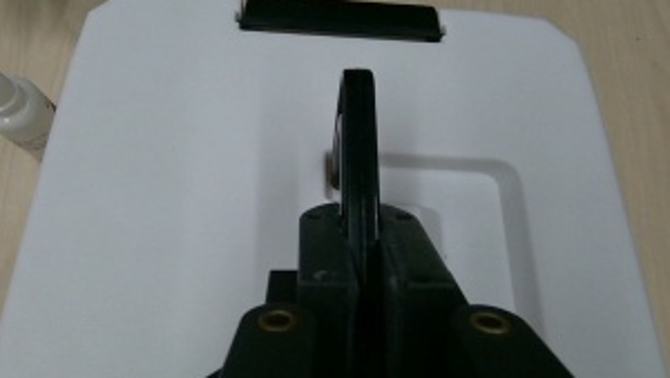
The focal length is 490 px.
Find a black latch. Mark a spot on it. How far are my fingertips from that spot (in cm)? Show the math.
Where the fingertips would meet: at (343, 233), depth ≈ 11.2 cm
Black latch: at (342, 14), depth ≈ 16.8 cm
Forward = object depth - fingertip depth = 16.8 - 11.2 = 5.6 cm
Right of the fingertips ≈ 0.4 cm
Down from the fingertips ≈ -7.3 cm
Total distance = √(forward² + right² + down²) = √(5.6² + 0.4² + (-7.3)²) = 9.2 cm
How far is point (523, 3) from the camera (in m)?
0.339
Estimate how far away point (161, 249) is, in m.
0.149
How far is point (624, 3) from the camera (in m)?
0.346
